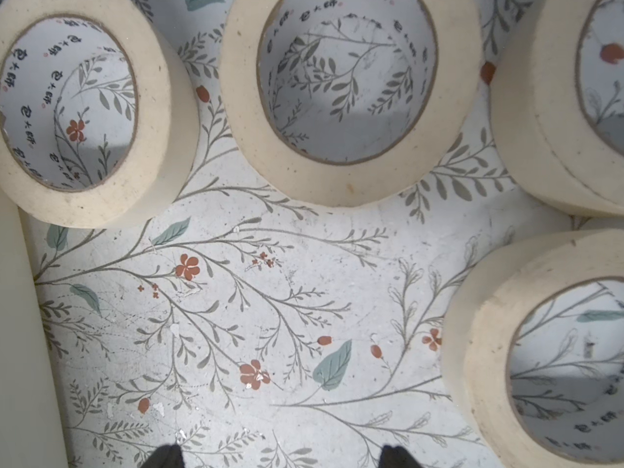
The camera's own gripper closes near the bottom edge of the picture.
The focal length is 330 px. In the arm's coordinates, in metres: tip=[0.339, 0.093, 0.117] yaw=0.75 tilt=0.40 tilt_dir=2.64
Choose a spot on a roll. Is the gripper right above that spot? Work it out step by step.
Roll: at (349, 68)
Spot straight below the gripper: (310, 348)
Error right in the picture ≈ 0.019 m
Error up in the picture ≈ 0.150 m
Picture right, in the arm's axes = (cos(yaw), sin(yaw)) = (cos(0.75), sin(0.75)) = (0.732, 0.682)
Picture up, in the arm's axes = (-sin(yaw), cos(yaw)) = (-0.682, 0.732)
Move = error right × picture right + error up × picture up = 0.019 × (0.732, 0.682) + 0.150 × (-0.682, 0.732) = (-0.088, 0.123) m
New position = tip + move = (0.339, 0.093) + (-0.088, 0.123) = (0.251, 0.216) m
Length of the move = √((-0.088)² + 0.123²) = 0.151 m
Lined up (within 0.02 m)? 0.151 ≥ 0.02, so no
